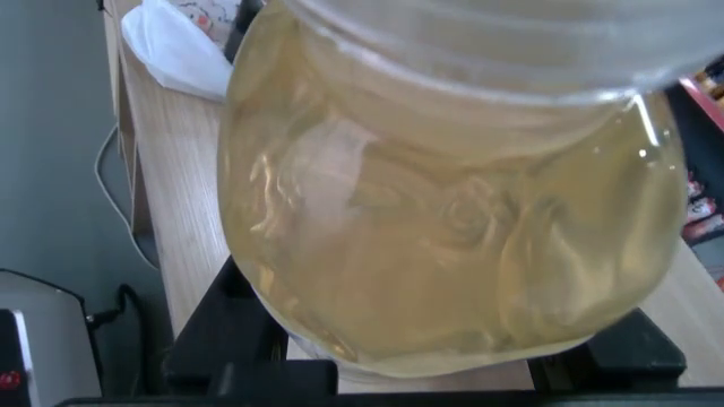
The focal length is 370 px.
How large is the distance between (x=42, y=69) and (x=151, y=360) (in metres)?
1.00

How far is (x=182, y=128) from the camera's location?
0.49 metres

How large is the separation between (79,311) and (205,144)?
1.737 feet

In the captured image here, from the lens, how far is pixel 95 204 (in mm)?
1054

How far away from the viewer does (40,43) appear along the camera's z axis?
1233mm

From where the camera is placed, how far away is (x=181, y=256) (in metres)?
0.41

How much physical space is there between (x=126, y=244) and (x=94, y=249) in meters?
0.07

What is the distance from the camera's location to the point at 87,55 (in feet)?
4.27

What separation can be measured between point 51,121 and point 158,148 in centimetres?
96.9

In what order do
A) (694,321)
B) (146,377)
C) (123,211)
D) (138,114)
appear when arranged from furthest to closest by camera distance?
(123,211) → (146,377) → (138,114) → (694,321)

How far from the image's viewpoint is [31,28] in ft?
4.09

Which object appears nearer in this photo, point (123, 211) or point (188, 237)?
point (188, 237)

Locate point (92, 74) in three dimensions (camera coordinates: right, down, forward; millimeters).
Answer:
(-930, -443, 1272)

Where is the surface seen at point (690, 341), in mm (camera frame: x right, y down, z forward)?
(304, 130, 340)

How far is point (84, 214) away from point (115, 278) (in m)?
0.21

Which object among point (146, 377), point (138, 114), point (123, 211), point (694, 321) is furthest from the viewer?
point (123, 211)

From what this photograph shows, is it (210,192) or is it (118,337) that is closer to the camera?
(210,192)

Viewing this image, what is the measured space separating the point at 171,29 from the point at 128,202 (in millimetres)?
825

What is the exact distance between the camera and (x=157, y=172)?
17.44 inches

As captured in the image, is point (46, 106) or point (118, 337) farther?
point (46, 106)

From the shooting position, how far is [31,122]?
42.68 inches

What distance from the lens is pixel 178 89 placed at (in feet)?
1.67

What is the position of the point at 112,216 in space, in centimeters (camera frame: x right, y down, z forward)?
(-71.4, 4.2, 105.9)
